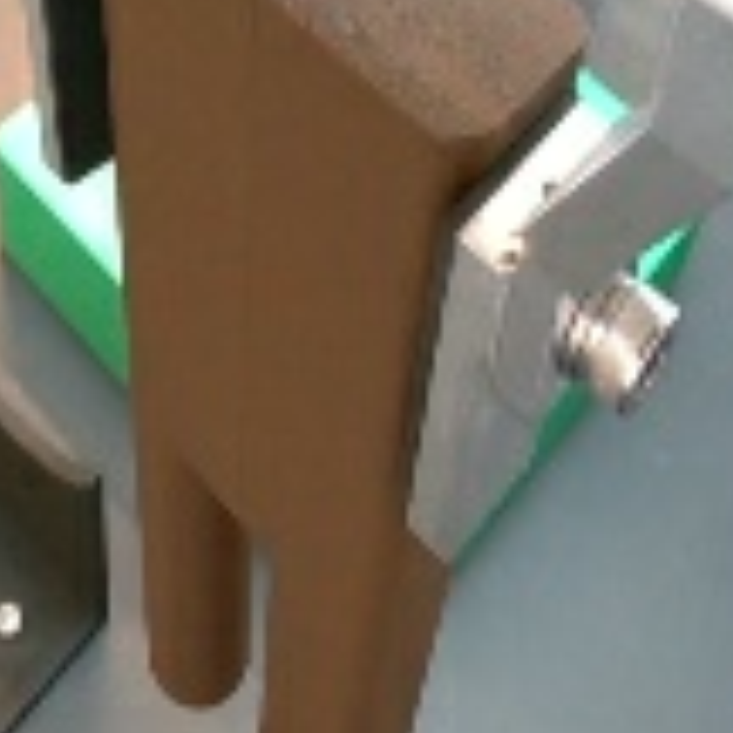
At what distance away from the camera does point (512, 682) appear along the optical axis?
419 mm

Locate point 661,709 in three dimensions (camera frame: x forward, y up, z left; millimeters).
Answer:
(425, -101, -114)

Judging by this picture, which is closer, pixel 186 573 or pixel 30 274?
pixel 186 573

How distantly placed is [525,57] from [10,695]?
1.041ft

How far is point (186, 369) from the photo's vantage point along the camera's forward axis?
0.534 ft

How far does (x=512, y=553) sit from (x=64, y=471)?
0.630 ft

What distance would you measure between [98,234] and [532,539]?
20.3 cm

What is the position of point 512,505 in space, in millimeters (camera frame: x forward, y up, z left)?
(459, -45, -61)

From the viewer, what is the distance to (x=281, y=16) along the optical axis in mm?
115

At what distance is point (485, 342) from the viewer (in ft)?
0.361

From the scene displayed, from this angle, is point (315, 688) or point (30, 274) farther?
point (30, 274)

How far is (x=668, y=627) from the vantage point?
44.5cm

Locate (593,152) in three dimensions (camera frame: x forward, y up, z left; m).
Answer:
(0.104, 0.015, -0.021)

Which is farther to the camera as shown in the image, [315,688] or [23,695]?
[23,695]

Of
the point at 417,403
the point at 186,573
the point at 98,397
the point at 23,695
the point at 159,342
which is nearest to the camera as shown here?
the point at 417,403

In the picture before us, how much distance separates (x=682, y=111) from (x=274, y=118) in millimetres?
46

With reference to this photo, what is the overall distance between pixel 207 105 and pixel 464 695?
31.1 centimetres

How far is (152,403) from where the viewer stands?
0.580 feet

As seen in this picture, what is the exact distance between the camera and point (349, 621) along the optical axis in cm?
15.7

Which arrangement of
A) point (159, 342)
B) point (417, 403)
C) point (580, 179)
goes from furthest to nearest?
point (159, 342) → point (417, 403) → point (580, 179)

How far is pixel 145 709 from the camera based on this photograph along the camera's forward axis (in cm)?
38.5

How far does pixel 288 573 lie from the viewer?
0.165m
